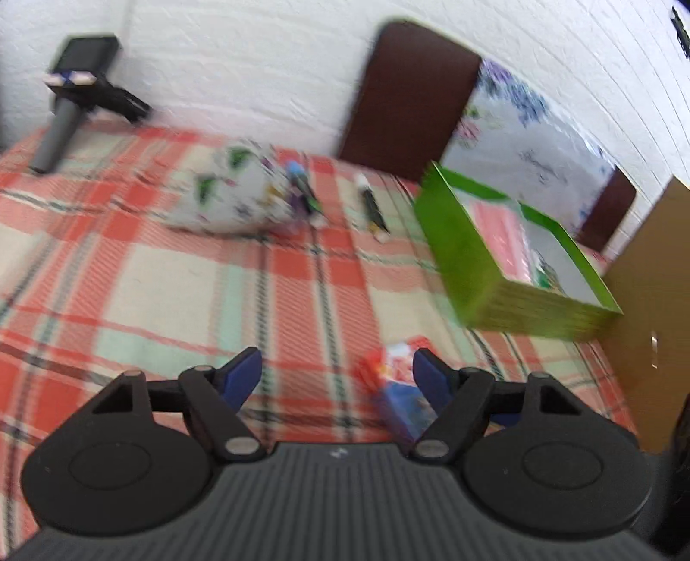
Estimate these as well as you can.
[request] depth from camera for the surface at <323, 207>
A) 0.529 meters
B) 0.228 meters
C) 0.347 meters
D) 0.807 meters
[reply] C
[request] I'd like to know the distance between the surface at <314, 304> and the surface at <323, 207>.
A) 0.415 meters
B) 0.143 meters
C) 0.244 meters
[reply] B
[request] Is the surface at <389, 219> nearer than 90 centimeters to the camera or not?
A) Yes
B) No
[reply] A
